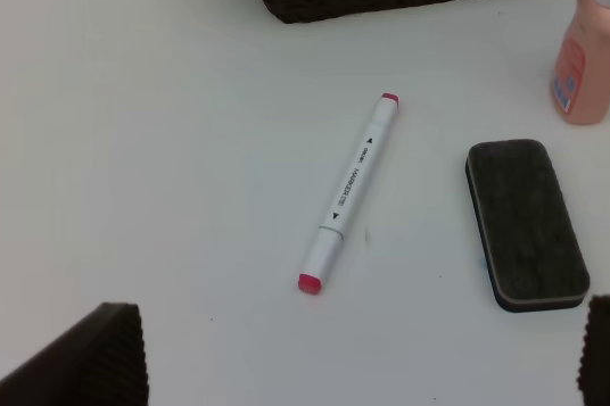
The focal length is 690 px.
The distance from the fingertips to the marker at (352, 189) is 12.9 inches.
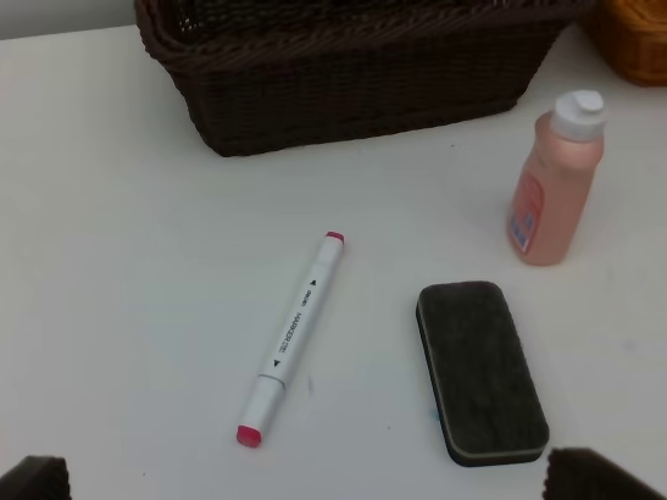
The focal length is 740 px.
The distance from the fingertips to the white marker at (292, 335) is 12.9 inches.
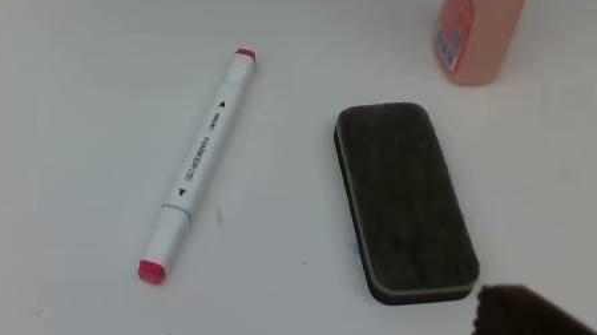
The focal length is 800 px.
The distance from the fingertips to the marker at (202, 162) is 12.8 inches.
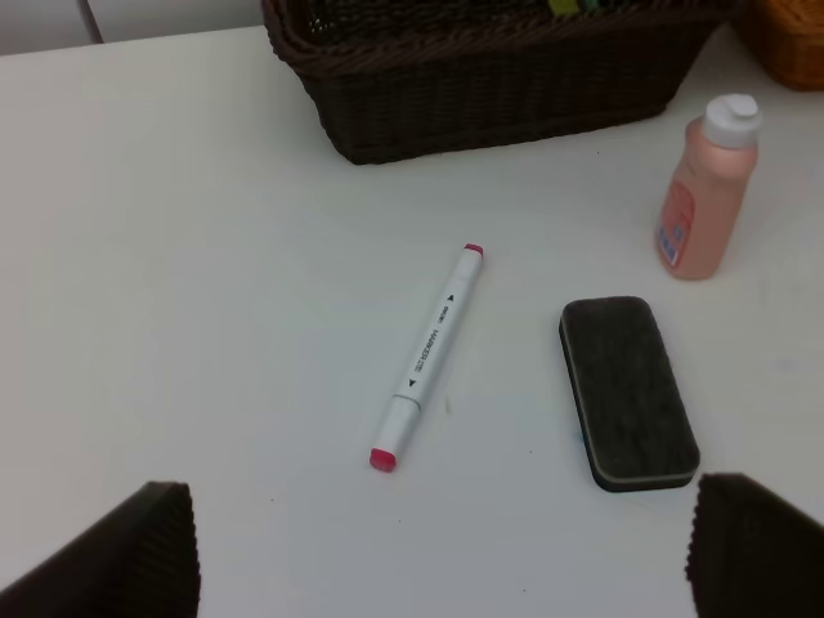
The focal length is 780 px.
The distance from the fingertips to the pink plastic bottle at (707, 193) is 14.0 inches.
